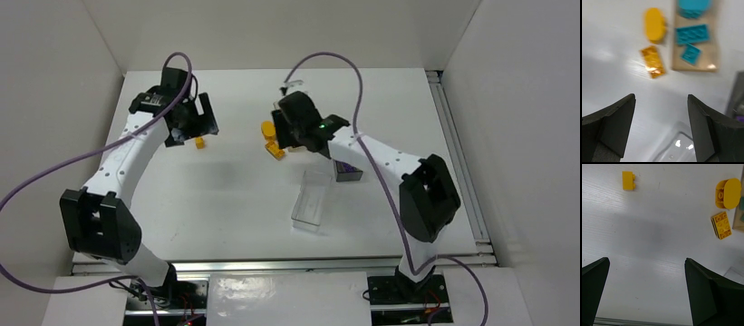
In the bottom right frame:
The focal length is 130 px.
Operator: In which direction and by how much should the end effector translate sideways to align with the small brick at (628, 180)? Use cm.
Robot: left by 3.4cm
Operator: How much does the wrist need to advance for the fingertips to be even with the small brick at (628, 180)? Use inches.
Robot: about 6.7in
